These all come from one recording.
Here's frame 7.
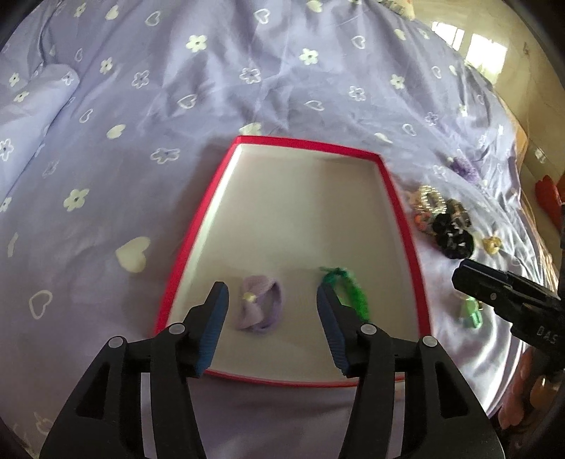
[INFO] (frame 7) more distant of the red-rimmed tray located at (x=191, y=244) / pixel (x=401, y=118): Pixel (x=401, y=118)
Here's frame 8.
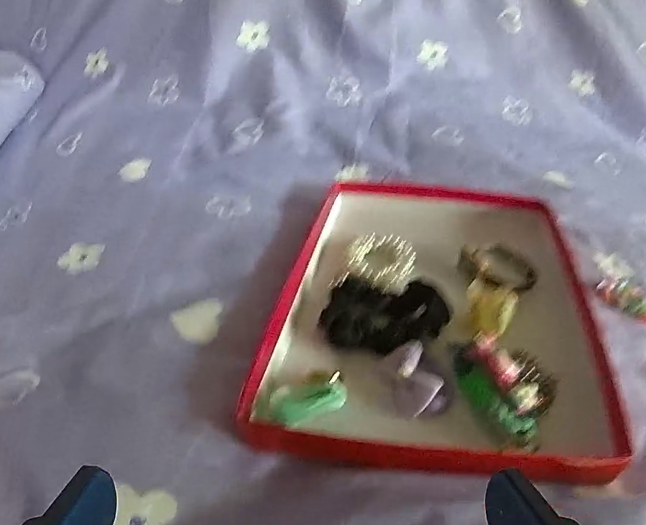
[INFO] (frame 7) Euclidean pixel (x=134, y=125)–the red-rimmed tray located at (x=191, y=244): 28.0 cm
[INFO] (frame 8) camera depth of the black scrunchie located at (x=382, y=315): 29.7 cm
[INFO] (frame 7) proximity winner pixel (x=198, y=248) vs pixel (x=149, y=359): Pixel (x=149, y=359)
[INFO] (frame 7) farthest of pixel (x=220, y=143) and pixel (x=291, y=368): Pixel (x=220, y=143)
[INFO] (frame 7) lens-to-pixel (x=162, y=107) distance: 31.9 cm
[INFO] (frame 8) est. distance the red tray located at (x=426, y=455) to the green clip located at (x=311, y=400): 6.9 cm
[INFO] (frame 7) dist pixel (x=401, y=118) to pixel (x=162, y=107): 52.4 cm
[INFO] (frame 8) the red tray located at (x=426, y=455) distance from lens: 19.0 cm
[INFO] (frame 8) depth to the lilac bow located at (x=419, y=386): 23.5 cm
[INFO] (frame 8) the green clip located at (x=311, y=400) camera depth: 22.8 cm
